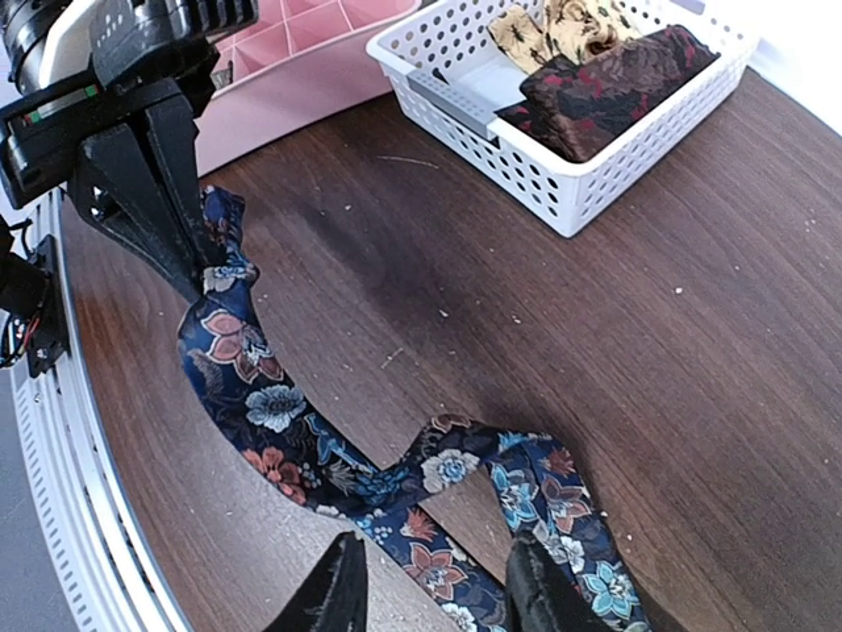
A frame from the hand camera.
**What forward advance puts the fingertips level with the white perforated basket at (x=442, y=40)? Use millimeters. Roughly is fine.**
340 millimeters or so.

**How far are the gripper fingertips from the patterned fabric at (x=246, y=394)? Use millimeters. Roughly is fine.**
Around 89 millimeters to the patterned fabric at (x=246, y=394).

**Should the hand be moved left or right to match up with the white perforated basket?**
I'd say right.

